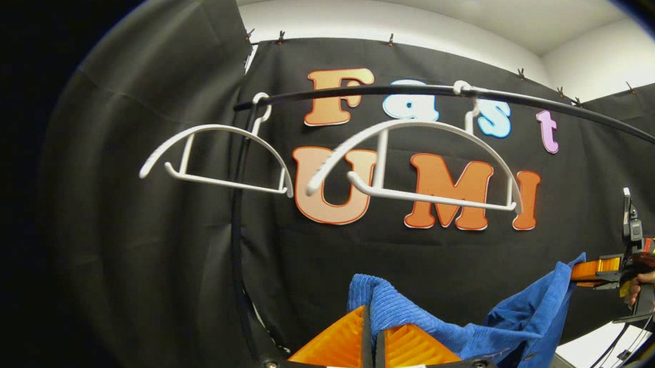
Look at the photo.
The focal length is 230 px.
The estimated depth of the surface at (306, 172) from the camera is 833 millimeters.
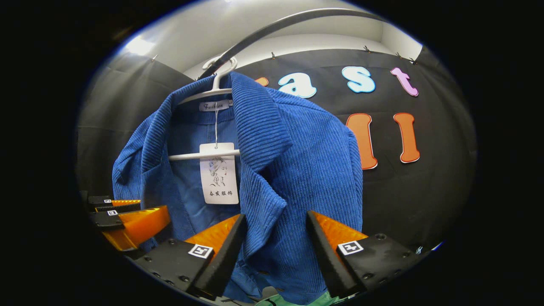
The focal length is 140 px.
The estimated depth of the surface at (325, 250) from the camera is 69 millimeters.
